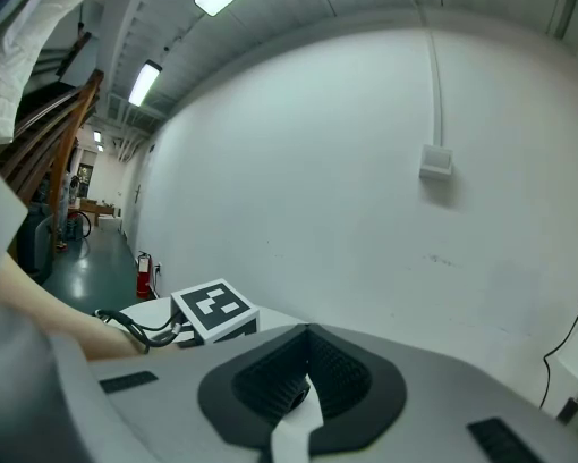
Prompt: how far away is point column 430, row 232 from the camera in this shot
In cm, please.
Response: Around 37.5 cm.

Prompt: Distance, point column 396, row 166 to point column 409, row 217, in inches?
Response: Best guess: 6.4 in.

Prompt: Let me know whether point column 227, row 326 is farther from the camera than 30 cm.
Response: Nope

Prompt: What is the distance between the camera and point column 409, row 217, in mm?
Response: About 410 mm from the camera.

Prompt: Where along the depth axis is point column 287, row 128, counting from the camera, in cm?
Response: Estimated at 69.3 cm.

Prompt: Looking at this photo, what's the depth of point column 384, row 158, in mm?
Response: 461 mm, roughly.

